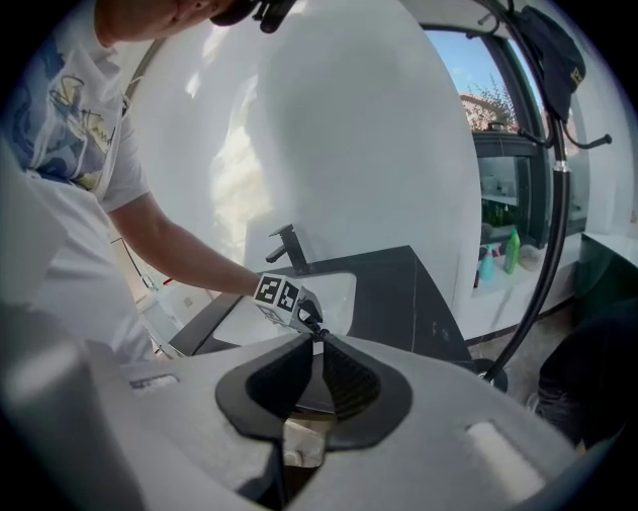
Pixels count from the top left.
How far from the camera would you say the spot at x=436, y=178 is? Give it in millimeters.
389
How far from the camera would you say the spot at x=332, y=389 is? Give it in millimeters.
87
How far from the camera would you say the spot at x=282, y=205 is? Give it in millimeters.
558
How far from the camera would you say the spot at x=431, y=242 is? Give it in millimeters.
474
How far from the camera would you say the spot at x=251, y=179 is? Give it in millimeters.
543
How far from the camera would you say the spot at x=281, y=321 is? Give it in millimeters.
290
